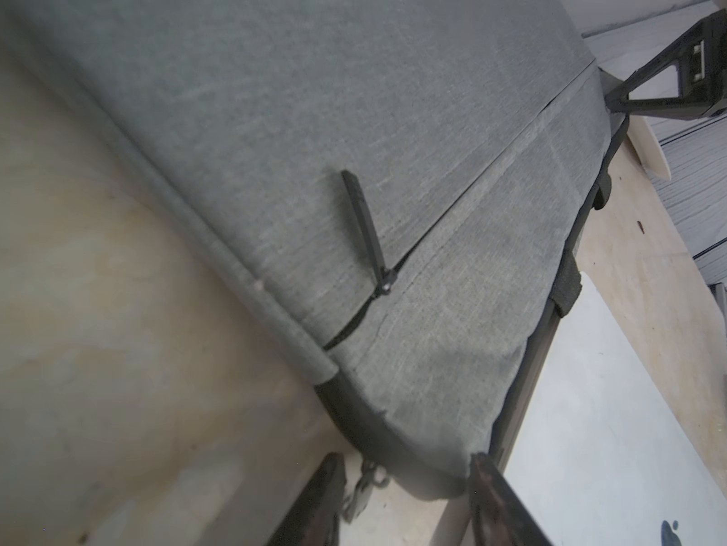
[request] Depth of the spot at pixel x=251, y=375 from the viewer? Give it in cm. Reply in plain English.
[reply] Looks like 10.0 centimetres.
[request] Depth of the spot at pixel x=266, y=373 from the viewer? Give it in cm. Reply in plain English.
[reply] Looks like 10.2 centimetres.
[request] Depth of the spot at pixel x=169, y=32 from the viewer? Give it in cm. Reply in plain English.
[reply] Looks like 7.6 centimetres.
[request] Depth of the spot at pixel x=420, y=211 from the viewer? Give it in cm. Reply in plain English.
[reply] Looks like 10.2 centimetres.
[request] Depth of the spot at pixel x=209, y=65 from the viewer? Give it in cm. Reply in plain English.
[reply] Looks like 7.8 centimetres.
